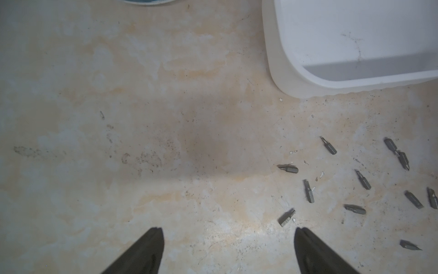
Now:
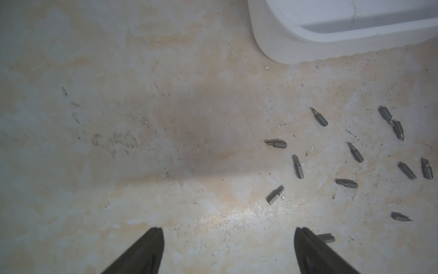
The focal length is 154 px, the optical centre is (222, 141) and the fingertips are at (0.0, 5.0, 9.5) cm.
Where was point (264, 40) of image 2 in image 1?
[278, 77]
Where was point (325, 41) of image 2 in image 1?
[333, 87]
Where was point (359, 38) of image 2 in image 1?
[365, 86]
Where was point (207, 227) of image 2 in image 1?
[221, 246]
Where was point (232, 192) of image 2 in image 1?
[246, 213]
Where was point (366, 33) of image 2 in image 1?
[371, 82]
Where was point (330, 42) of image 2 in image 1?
[339, 88]
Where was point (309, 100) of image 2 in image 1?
[319, 130]
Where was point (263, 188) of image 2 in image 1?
[275, 210]
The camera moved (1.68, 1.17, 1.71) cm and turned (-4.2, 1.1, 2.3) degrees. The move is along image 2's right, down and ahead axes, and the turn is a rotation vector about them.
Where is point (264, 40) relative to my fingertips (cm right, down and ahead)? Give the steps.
In image 1: (278, 77)
Lens distortion: small
Corrected for the turn = (278, 77) rotated by (4.2, -1.1, -2.3) degrees = (274, 62)
Parallax in y = 62 - 40 = 22 px
Pixels from centre = 62 - 141 = -79 px
Depth = (focal length · move down - pixels from centre · move ahead) / parallax = (154 · 1.17 - (-79) · 1.71) / 22 = (180.18 - (-135.09)) / 22 = 315.27 / 22 = 14.3 cm
Right of the camera ≈ 3.9 cm
Down from the camera ≈ -8.9 cm
Offset = (right, down, depth) - fingertips = (3.9, -8.9, 14.3) - (0.0, 5.0, 9.5) = (3.9, -13.9, 4.8) cm
Is that point where the fingertips would close? no
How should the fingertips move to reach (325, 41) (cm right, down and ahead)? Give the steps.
In image 1: (333, 87)
Lens distortion: small
Corrected for the turn = (333, 87) rotated by (4.2, -1.1, -2.3) degrees = (329, 70)
Parallax in y = 70 - 41 = 29 px
Pixels from centre = 70 - 141 = -71 px
Depth = (focal length · move down - pixels from centre · move ahead) / parallax = (154 · 1.17 - (-71) · 1.71) / 29 = (180.18 - (-121.41)) / 29 = 301.59 / 29 = 10.4 cm
Right of the camera ≈ 7.0 cm
Down from the camera ≈ -6.4 cm
Offset = (right, down, depth) - fingertips = (7.0, -6.4, 10.4) - (0.0, 5.0, 9.5) = (7.0, -11.4, 0.9) cm
Is that point where the fingertips would close? no
